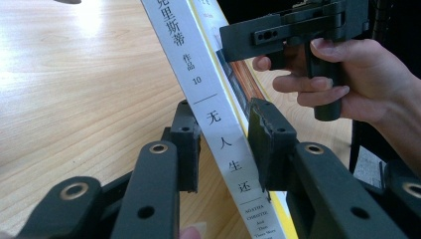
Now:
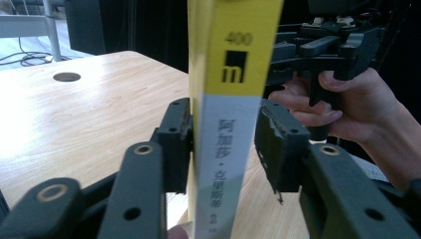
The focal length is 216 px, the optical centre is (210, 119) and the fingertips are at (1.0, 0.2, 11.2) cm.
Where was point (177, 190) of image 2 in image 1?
[326, 37]
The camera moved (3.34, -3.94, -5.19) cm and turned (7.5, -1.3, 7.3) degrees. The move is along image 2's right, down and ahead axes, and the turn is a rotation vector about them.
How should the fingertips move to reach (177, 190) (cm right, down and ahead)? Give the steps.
Same point in image 1: (326, 37)
Lens distortion: small
Without the rotation = (326, 37) rotated by (-7.5, 1.3, -7.3) degrees = (318, 53)
Parallax in x = 318 − 177 = 141 px
Pixels from centre = 318 − 210 = 108 px
Depth = (focal length × move right − pixels from centre × move ahead) ÷ parallax = (216 × 3.34 − 108 × (-5.19)) ÷ 141 = (721.44 − (-560.52)) ÷ 141 = 1281.96 ÷ 141 = 9.1 cm
Right of the camera = (x − centre x) × depth ÷ focal length = (177 − 210) × 9.1 ÷ 216 = -1.4 cm
Down from the camera = (y − centre y) × depth ÷ focal length = (190 − 119) × 9.1 ÷ 216 = 3.0 cm
Offset = (right, down, depth) − fingertips = (-1.4, 3.0, 9.1) − (1.0, 0.2, 11.2) = (-2.4, 2.8, -2.1) cm
Would the fingertips close on that exact spot? no
